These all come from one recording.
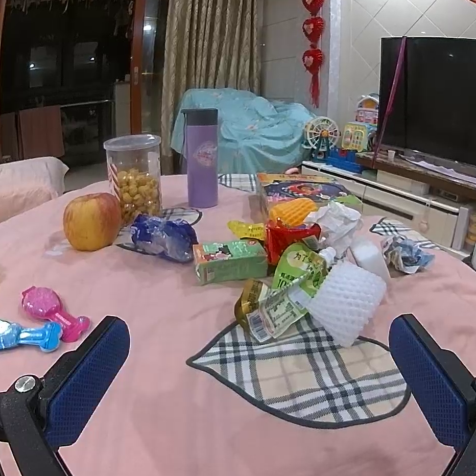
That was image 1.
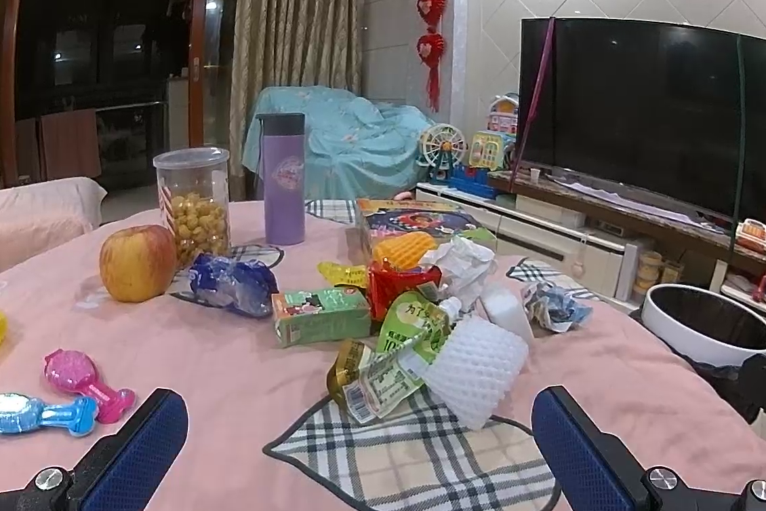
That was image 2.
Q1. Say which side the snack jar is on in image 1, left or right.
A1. left

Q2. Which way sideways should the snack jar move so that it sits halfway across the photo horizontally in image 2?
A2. right

